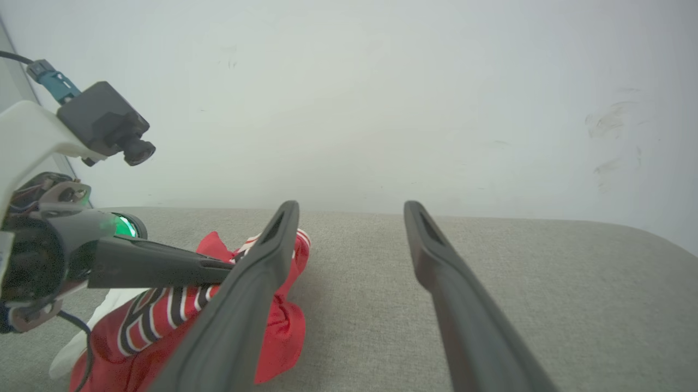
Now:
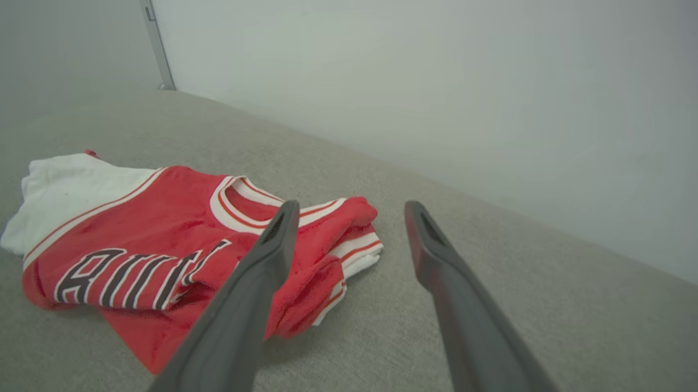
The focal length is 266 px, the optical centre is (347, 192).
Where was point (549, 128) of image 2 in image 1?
[423, 142]
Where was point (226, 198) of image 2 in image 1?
hidden
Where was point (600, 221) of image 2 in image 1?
[496, 200]
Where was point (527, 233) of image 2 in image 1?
hidden
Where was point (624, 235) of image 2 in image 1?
[518, 204]
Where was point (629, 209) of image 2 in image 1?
[510, 182]
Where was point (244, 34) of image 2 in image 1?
[152, 140]
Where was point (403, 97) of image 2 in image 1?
[306, 153]
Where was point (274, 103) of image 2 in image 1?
[196, 193]
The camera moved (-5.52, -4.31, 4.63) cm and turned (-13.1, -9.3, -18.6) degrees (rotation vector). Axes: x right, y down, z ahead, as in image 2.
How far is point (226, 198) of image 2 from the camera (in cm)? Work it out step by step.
Same point in image 1: hidden, so can't triangulate
Estimated depth ≈ 26.3 cm
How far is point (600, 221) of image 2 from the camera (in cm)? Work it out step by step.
Same point in image 1: (496, 200)
Lens distortion: too large to triangulate
Estimated depth ≈ 46.3 cm
